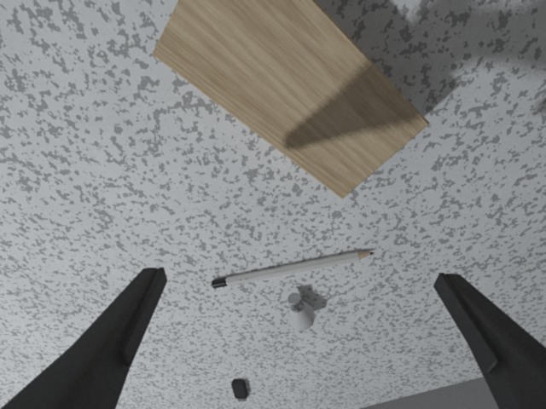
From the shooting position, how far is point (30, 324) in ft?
0.922

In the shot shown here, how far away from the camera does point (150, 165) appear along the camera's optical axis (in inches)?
6.94

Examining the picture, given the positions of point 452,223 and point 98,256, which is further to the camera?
point 98,256

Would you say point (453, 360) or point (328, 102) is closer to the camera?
point (328, 102)

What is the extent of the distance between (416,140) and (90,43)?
0.597 feet

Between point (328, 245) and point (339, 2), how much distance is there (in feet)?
0.499

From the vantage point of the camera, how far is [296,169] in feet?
0.580

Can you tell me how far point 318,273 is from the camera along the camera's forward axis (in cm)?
23.3

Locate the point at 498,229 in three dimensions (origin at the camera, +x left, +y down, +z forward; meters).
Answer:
(-0.165, 0.018, 0.203)

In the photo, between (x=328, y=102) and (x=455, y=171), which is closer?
(x=328, y=102)

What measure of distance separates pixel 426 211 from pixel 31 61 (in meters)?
0.250

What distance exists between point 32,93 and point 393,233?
0.241 metres

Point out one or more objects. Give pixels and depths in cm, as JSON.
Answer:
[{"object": "pencil", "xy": [289, 268], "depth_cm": 22.1}, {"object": "block", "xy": [293, 83], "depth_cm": 11.9}, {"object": "bulb", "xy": [299, 313], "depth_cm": 23.4}, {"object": "plug", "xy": [240, 389], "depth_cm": 34.4}]

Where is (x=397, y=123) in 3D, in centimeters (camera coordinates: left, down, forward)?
(-5.8, -3.8, 12.8)

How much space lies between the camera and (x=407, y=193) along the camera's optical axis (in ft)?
0.610

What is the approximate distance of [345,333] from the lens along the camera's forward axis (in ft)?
0.932

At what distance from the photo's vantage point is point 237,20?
10.6 cm

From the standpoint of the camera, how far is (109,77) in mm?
146
